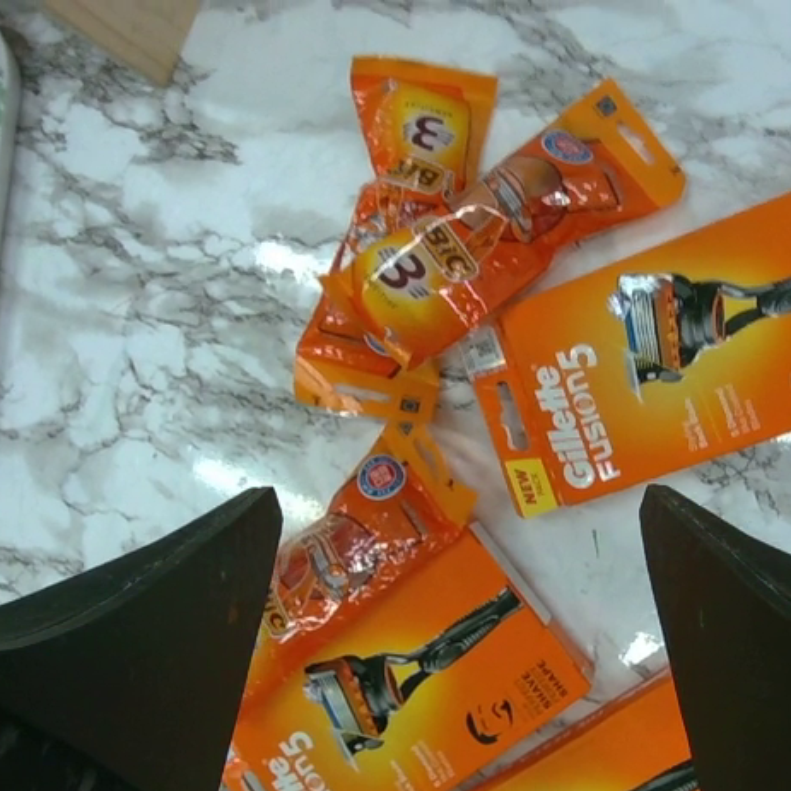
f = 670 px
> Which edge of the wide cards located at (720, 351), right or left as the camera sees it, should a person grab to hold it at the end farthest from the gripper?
Right
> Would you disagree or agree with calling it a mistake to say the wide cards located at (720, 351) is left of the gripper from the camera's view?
Agree
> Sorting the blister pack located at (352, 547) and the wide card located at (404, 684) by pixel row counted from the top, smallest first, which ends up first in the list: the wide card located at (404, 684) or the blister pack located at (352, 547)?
The blister pack
